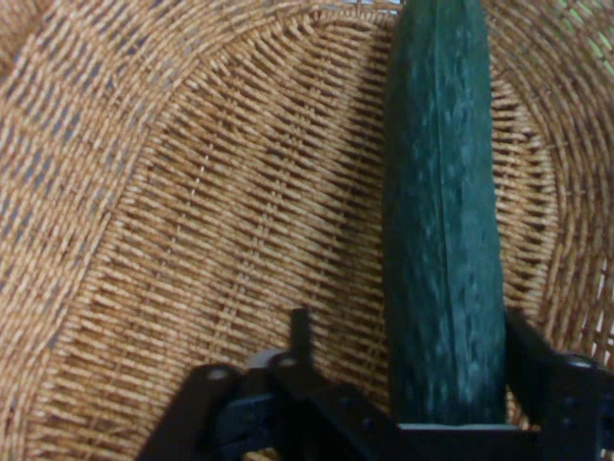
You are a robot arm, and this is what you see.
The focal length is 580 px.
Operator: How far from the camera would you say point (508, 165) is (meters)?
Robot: 0.231 meters.
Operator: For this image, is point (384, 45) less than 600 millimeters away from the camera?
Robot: Yes.
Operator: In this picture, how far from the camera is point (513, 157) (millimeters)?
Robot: 232 millimeters.
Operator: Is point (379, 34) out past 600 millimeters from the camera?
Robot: No.
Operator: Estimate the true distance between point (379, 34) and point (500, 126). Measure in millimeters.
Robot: 61 millimeters.
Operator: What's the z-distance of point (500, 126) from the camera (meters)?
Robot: 0.235 meters.
